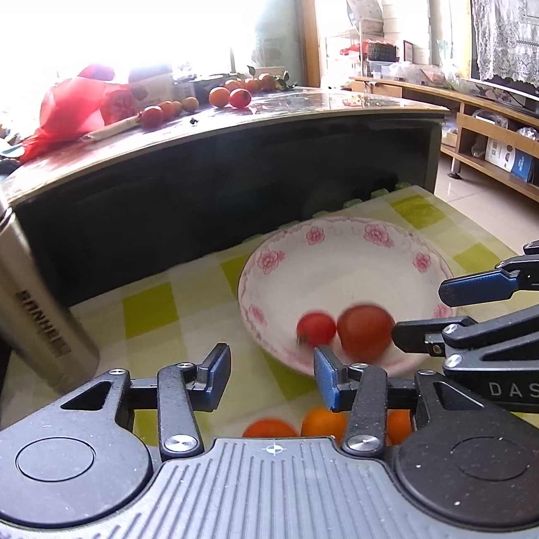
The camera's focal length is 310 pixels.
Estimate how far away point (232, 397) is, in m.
0.213
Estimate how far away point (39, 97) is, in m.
1.585
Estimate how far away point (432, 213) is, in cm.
34.6
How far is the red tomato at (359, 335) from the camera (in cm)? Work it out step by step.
Physical span ≈ 3.9 cm
Opposite edges: (346, 351), (383, 309)
Span in pixels = √((383 - 346)² + (351 - 309)²) = 56 px
Depth = focal length × physical span / span in pixels = 310 × 3.9 / 56 = 21.6 cm
